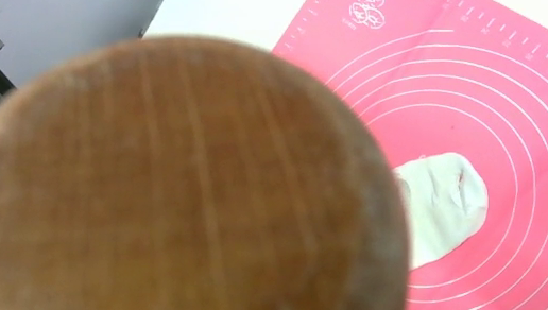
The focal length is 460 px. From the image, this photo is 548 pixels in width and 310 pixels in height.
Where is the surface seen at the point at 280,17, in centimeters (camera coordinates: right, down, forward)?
(0.6, -13.9, 48.1)

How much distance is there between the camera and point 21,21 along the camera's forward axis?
1.785 feet

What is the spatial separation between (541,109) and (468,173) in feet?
0.21

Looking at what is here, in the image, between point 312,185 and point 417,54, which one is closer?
point 312,185

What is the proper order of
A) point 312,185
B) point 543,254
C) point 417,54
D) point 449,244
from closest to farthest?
point 312,185 → point 543,254 → point 449,244 → point 417,54

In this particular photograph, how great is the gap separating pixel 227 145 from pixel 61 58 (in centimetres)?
64.2

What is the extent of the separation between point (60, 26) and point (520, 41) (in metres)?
0.51

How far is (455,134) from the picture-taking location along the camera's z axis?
1.207ft

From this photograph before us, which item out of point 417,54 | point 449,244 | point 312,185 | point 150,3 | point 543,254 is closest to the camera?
point 312,185

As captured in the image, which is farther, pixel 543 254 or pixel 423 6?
pixel 423 6

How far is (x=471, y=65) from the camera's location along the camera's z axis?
0.37m

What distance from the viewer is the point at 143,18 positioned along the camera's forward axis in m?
0.65

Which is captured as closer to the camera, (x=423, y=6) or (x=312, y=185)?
(x=312, y=185)

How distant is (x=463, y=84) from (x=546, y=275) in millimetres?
150

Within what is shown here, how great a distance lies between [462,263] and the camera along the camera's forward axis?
348 millimetres

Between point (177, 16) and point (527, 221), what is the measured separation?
439 mm

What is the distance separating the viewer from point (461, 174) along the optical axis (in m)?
0.36

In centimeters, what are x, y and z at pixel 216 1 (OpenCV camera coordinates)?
(-6.7, -17.5, 53.9)

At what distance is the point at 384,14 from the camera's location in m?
0.42

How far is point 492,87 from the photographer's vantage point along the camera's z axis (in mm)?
358

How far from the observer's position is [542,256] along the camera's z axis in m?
0.32

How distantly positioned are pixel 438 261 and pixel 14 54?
1.759ft

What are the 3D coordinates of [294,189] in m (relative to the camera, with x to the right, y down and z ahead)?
(0.002, 0.003, 0.040)
